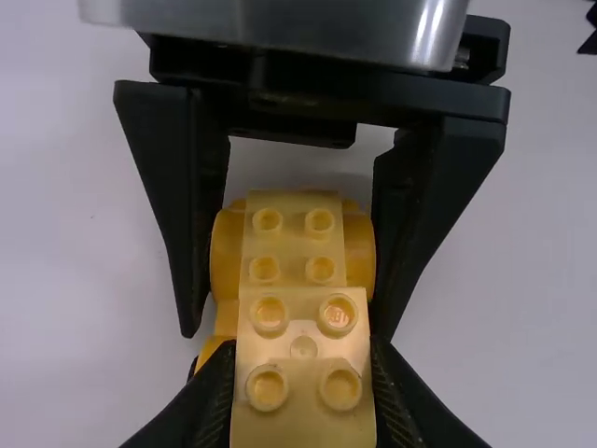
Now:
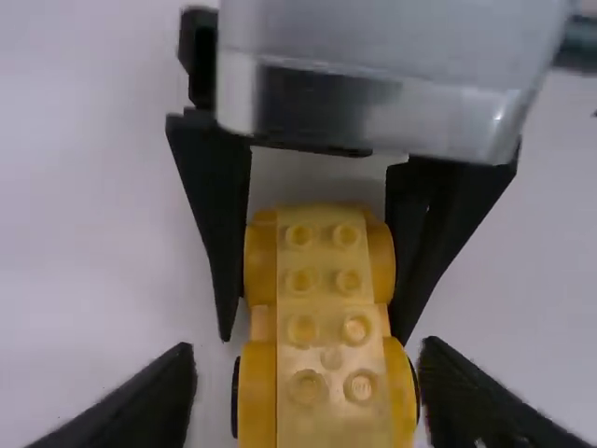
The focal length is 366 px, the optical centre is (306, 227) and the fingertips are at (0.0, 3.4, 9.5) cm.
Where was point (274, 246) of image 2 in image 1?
[241, 232]
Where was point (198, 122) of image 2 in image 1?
[154, 91]
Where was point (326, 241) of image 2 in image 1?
[297, 227]
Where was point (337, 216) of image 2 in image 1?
[311, 202]
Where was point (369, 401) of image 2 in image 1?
[348, 413]
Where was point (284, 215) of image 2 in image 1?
[253, 199]
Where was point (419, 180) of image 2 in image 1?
[402, 165]
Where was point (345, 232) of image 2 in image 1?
[318, 218]
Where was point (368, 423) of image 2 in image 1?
[346, 441]
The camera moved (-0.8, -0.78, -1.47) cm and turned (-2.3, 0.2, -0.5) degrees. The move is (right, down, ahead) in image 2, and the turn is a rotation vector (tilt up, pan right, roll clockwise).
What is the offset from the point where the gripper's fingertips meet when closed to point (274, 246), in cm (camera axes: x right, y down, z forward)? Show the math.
Same point in image 1: (241, 232)
Lens distortion: small
Without the rotation = (241, 232) rotated by (2.3, -0.2, 0.5) degrees = (240, 217)
Shift in x = 240 − 274 = -34 px
Pixels from centre = 240 − 306 = -66 px
Depth = (focal length × move right − pixels from centre × move ahead) / shift = (366 × (-0.8) − (-66) × (-1.47)) / (-34) = (-292.8 − 97.02) / (-34) = -389.82 / (-34) = 11.5 cm
Right of the camera = (x − centre x) × depth / focal length = (274 − 306) × 11.5 / 366 = -1.0 cm
Down from the camera = (y − centre y) × depth / focal length = (246 − 227) × 11.5 / 366 = 0.6 cm
From the fingertips = (right, down, depth) − fingertips = (-1.0, 0.6, 11.5) − (0.0, 3.4, 9.5) = (-1.0, -2.8, 2.0) cm
Between the fingers? no
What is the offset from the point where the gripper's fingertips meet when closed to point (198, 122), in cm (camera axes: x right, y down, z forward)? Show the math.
Same point in image 1: (154, 91)
Lens distortion: small
Without the rotation = (154, 91) rotated by (2.3, -0.2, 0.5) degrees = (151, 72)
Shift in y = 72 − 122 = -50 px
Pixels from centre = 72 − 227 = -155 px
Depth = (focal length × move down − pixels from centre × move ahead) / shift = (366 × (-0.78) − (-155) × (-1.47)) / (-50) = (-285.48 − 227.85) / (-50) = -513.33 / (-50) = 10.3 cm
Right of the camera = (x − centre x) × depth / focal length = (198 − 306) × 10.3 / 366 = -3.0 cm
Down from the camera = (y − centre y) × depth / focal length = (122 − 227) × 10.3 / 366 = -3.0 cm
From the fingertips = (right, down, depth) − fingertips = (-3.0, -3.0, 10.3) − (0.0, 3.4, 9.5) = (-3.0, -6.4, 0.8) cm
Between the fingers? no
